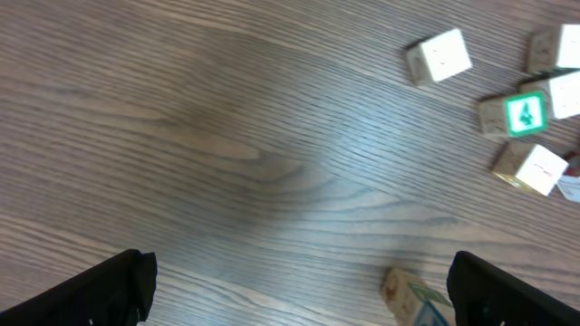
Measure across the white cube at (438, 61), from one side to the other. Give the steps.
Real size: about 3.2 cm
Opposite edges: (429, 38), (445, 79)
Apparent size = sqrt((445 - 429)^2 + (79 - 38)^2) = 44 px
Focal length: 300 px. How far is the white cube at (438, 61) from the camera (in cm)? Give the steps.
Distance from the camera = focal length * real size / apparent size = 300 * 3.2 / 44 = 21.8 cm
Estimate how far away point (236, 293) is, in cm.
26.6
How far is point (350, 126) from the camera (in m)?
0.251
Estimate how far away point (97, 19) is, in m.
0.236
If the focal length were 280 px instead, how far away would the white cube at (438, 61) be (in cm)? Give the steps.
Distance from the camera = focal length * real size / apparent size = 280 * 3.2 / 44 = 20.4 cm
